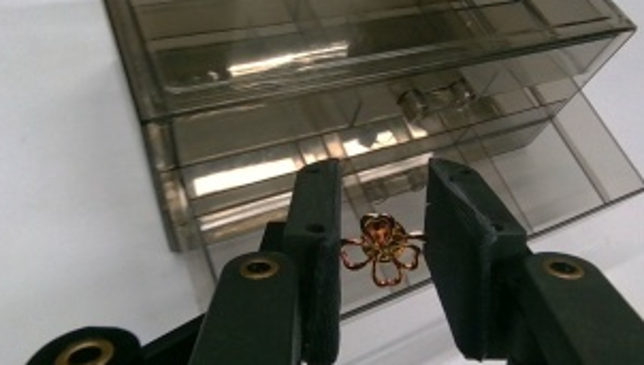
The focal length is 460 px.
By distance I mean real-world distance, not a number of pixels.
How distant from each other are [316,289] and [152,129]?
3.63 inches

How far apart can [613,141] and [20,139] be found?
31.1cm

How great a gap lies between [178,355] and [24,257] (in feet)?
0.619

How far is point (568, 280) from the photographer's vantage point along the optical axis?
0.224 feet

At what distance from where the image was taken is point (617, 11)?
0.733ft

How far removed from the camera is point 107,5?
16.6 cm

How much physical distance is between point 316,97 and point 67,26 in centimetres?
20.6

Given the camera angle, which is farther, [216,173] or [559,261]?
[216,173]

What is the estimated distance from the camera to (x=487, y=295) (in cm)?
8.0

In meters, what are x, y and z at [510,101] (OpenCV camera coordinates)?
(0.099, -0.042, 0.236)

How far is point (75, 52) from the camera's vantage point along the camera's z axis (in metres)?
0.285

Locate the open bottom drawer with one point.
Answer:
(583, 167)

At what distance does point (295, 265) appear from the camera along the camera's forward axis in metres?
0.076

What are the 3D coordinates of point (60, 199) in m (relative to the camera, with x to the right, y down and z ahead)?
(-0.129, 0.009, 0.237)

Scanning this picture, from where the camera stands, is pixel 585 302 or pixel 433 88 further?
pixel 433 88

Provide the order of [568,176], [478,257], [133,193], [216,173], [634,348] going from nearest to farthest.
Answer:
[634,348] → [478,257] → [216,173] → [133,193] → [568,176]

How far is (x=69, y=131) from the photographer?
25.7cm

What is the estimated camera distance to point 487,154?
11.26 inches
